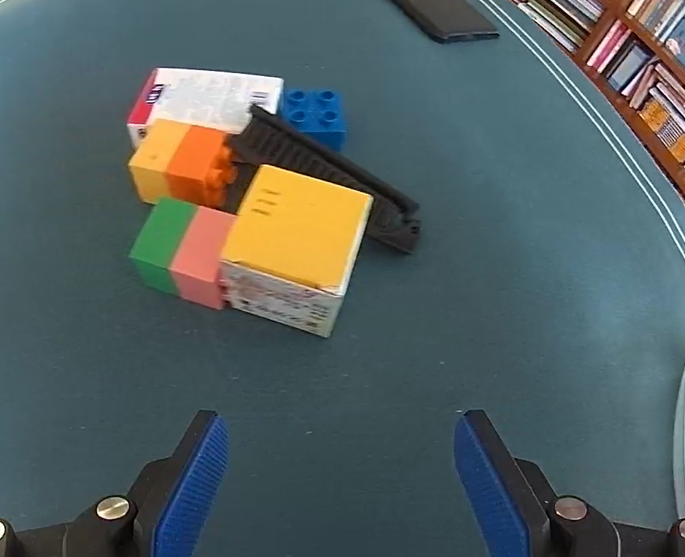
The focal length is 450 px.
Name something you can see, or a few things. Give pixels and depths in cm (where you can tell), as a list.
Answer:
- blue brick (315,115): 22.7 cm
- green-pink block (184,254): 17.0 cm
- black comb-like bar (330,177)
- yellow-orange block (184,170): 18.8 cm
- white box (206,97): 21.5 cm
- yellow box (297,243): 15.5 cm

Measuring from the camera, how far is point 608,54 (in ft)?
3.721

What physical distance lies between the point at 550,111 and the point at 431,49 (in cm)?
10.5

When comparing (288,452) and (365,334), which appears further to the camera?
(365,334)

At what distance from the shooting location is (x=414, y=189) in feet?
0.792

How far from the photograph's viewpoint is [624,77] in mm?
1140

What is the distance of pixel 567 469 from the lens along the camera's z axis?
0.185 meters

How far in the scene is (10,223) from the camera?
0.192 meters

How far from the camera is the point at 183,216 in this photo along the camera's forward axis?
17.7cm

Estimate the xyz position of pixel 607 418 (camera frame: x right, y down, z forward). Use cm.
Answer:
(14.2, 7.3, 20.1)

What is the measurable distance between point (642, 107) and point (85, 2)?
149.3cm

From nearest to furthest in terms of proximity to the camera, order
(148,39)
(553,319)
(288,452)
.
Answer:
(288,452) < (553,319) < (148,39)

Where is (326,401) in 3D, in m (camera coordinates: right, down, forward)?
(-0.007, 0.051, 0.183)

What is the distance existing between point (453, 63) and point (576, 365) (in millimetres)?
235

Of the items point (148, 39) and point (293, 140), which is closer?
point (293, 140)

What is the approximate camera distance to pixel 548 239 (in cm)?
24.7

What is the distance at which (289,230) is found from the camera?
15.7 centimetres

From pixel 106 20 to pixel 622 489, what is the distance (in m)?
0.465
